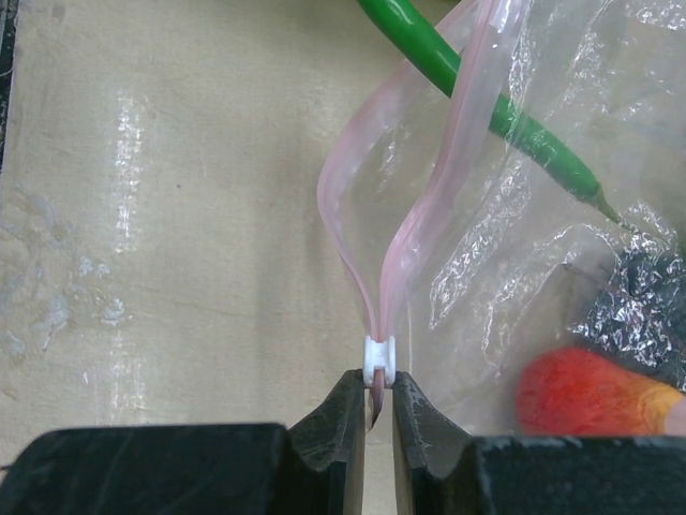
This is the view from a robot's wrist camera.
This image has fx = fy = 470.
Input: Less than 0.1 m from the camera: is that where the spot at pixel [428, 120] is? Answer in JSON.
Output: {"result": false}
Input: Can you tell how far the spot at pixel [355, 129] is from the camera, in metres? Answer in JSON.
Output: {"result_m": 0.208}
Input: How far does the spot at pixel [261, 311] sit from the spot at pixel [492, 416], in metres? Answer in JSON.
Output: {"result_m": 0.133}
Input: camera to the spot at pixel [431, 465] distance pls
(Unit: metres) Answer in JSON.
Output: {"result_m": 0.067}
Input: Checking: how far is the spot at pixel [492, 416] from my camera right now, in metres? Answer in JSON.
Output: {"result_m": 0.239}
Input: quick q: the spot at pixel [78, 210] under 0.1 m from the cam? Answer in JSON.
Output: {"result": false}
